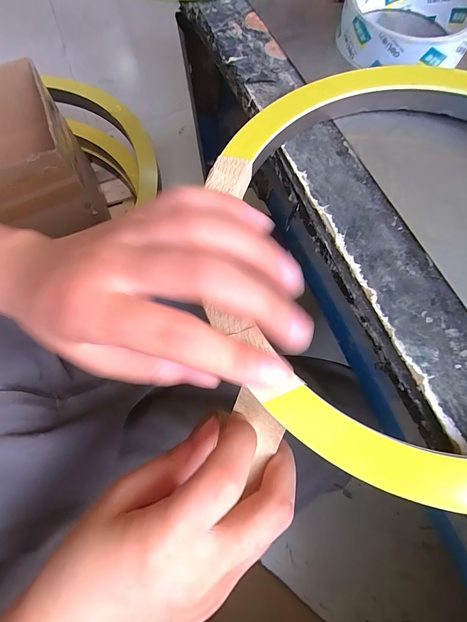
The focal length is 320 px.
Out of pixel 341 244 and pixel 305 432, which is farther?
pixel 341 244

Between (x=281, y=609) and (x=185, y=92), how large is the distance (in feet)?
6.477

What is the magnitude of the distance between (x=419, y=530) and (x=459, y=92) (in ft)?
2.946

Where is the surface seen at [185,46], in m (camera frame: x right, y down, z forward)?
(-0.059, -0.329, 0.378)

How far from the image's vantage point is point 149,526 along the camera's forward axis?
0.142 m

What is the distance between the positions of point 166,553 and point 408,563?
896 millimetres

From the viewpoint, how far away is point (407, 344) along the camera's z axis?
0.153 metres

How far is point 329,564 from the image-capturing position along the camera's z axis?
77.8cm

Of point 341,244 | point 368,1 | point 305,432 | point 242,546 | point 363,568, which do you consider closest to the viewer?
point 305,432

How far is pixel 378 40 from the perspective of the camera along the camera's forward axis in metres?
0.194

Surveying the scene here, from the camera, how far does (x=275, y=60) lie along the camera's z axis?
0.718ft

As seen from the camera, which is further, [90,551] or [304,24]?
[304,24]

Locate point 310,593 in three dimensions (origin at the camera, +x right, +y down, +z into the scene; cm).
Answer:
(17.0, 61.8, 75.1)

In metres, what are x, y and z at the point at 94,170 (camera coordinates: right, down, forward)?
(-0.441, -0.451, 0.995)

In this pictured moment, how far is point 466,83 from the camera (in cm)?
18.0

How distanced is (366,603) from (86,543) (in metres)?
0.875

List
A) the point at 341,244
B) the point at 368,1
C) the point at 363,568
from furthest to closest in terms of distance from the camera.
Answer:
1. the point at 363,568
2. the point at 368,1
3. the point at 341,244

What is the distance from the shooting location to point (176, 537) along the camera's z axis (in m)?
0.136

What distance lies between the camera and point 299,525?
2.596 feet

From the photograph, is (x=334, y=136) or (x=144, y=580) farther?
(x=334, y=136)

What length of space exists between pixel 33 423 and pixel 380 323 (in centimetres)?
26.7

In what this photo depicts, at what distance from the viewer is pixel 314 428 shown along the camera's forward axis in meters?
0.128

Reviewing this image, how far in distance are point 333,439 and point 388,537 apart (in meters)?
0.874
